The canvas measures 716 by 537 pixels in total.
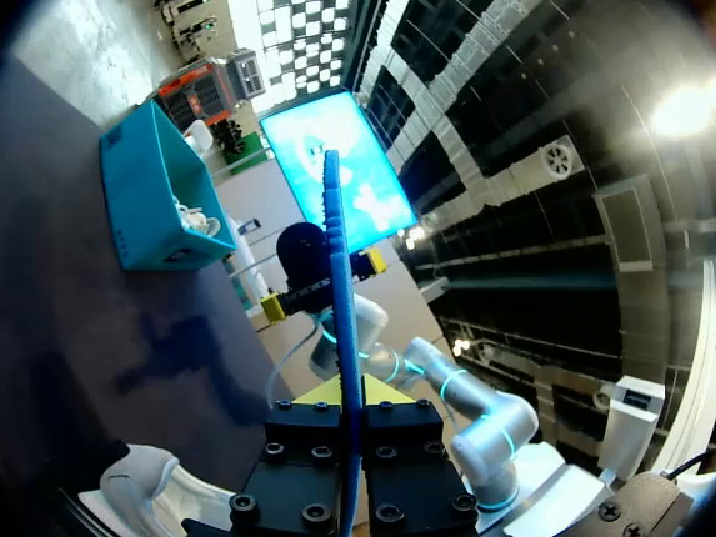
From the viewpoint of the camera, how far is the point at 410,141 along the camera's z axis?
6.251 m

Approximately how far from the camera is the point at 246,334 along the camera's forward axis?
84.5 cm

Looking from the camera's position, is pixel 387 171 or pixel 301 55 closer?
pixel 387 171

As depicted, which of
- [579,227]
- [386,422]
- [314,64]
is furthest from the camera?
[314,64]

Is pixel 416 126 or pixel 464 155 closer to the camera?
pixel 464 155

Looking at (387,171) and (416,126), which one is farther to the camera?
(416,126)

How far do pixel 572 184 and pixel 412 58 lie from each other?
427.1 centimetres

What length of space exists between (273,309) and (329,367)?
0.305 metres

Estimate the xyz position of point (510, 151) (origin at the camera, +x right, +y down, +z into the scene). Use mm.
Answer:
(2786, -2150, 3916)

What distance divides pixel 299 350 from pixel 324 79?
786.2 cm

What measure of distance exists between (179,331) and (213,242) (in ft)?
0.636

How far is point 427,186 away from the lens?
6580 millimetres

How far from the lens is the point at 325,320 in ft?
1.562

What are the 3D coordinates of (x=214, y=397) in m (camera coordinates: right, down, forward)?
(-0.285, 0.255, 0.422)

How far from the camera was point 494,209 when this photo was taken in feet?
16.622

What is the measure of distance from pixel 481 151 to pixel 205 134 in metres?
4.820

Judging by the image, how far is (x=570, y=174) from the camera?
2.988 metres

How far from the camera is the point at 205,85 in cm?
199.3

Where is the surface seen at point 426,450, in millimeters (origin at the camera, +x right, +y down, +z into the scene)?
(22, 56, 66)

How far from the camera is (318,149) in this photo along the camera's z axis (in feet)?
4.911

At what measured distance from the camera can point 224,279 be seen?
872 millimetres

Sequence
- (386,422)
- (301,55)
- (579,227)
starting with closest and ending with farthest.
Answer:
(386,422) < (579,227) < (301,55)

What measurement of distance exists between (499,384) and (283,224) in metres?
7.255
